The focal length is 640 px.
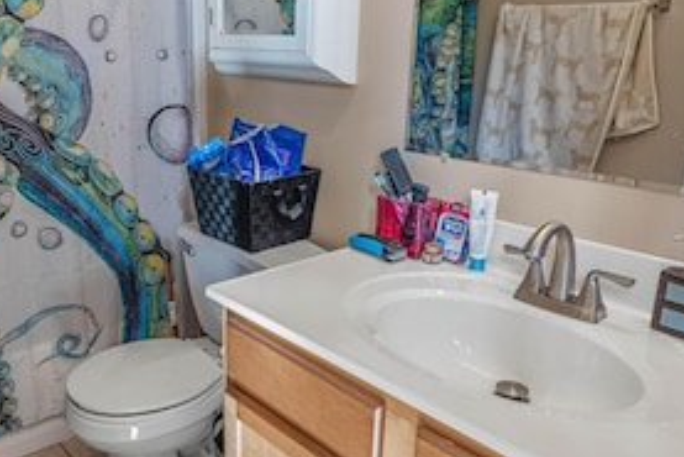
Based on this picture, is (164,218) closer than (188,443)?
No

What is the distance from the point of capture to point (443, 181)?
4.54 ft

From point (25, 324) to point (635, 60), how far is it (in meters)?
1.64

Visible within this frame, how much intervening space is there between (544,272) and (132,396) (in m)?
0.97

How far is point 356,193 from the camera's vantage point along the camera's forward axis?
1.56 m

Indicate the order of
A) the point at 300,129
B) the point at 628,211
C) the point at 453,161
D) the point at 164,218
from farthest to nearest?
the point at 164,218 > the point at 300,129 > the point at 453,161 > the point at 628,211

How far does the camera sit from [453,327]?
1207 mm

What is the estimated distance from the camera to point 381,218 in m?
1.40

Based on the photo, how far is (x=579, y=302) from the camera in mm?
1114

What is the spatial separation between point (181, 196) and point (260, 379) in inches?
39.9

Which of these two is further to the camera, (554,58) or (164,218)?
(164,218)

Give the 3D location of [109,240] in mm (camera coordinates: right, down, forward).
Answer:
(-711, 38, 1873)

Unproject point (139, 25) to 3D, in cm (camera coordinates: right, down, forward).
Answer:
(-58, -57, 177)

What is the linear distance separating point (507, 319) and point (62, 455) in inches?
58.7

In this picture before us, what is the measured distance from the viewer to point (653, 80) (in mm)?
1088

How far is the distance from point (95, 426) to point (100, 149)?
79cm

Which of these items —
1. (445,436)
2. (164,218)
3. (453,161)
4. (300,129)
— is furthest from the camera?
(164,218)

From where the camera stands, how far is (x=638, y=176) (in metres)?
1.13

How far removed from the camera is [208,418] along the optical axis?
61.2 inches

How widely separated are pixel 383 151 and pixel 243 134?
1.22ft

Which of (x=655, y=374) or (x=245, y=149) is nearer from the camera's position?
(x=655, y=374)

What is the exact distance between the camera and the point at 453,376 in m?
1.14

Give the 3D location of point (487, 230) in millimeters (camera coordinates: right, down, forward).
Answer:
(266, 6, 1252)
